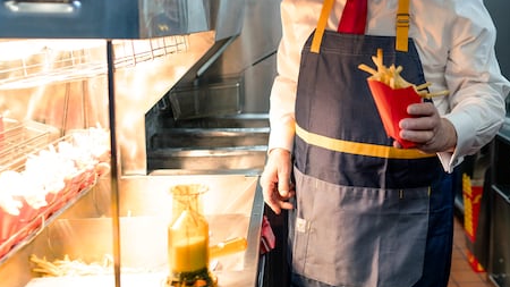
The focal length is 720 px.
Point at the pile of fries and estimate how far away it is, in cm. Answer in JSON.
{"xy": [394, 76], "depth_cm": 117.1}
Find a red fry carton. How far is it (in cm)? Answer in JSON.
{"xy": [393, 107], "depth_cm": 118.9}
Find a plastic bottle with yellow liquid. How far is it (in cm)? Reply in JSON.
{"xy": [188, 248], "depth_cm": 115.4}
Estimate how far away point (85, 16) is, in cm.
85.6
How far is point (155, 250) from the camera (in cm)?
156.1
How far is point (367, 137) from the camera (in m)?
1.381
